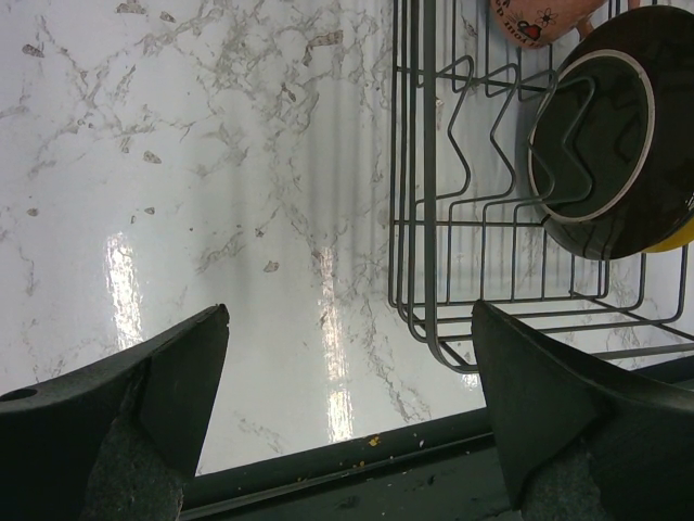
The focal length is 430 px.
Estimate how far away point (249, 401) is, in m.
0.299
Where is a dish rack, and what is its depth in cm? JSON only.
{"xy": [471, 241], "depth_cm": 34.5}
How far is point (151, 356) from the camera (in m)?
0.097
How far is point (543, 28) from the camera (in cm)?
30.2
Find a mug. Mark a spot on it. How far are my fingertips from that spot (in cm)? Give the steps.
Where the fingertips would meet: pixel (348, 315), depth ≈ 14.9 cm
Mug: pixel (531, 22), depth ≈ 30.1 cm
Ahead = object depth - fingertip depth = 30.1 - 14.9 = 15.2 cm
Right of the fingertips ≈ 13.0 cm
Down from the fingertips ≈ -19.1 cm
Distance = sqrt(ahead^2 + right^2 + down^2) = sqrt(15.2^2 + 13.0^2 + (-19.1)^2) = 27.7 cm
